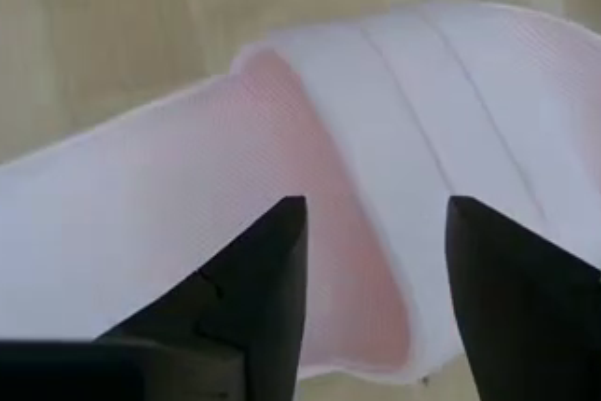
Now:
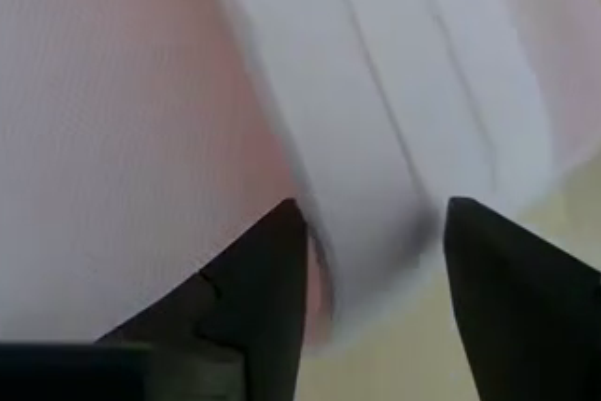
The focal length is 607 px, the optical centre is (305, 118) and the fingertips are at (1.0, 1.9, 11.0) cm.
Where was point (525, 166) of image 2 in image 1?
[582, 239]
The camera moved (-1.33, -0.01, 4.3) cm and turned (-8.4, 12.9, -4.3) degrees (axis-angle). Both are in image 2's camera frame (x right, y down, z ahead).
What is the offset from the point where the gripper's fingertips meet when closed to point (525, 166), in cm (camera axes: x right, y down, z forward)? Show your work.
In image 1: (582, 239)
Lens distortion: small
Without the rotation = (582, 239) rotated by (8.4, -12.9, 4.3) degrees = (421, 157)
Parallax in x = 421 - 525 = -104 px
Pixels from centre = 421 - 305 = 116 px
Depth = (focal length * move right - pixels from centre * move ahead) / parallax = (607 * (-1.33) - 116 * 4.3) / (-104) = (-807.31 - 498.8) / (-104) = -1306.11 / (-104) = 12.6 cm
Right of the camera = (x - centre x) * depth / focal length = (525 - 305) * 12.6 / 607 = 4.6 cm
Down from the camera = (y - centre y) * depth / focal length = (166 - 118) * 12.6 / 607 = 1.0 cm
From the fingertips = (right, down, depth) - fingertips = (4.6, 1.0, 12.6) - (1.0, 1.9, 11.0) = (3.6, -0.9, 1.6) cm
Between the fingers? no
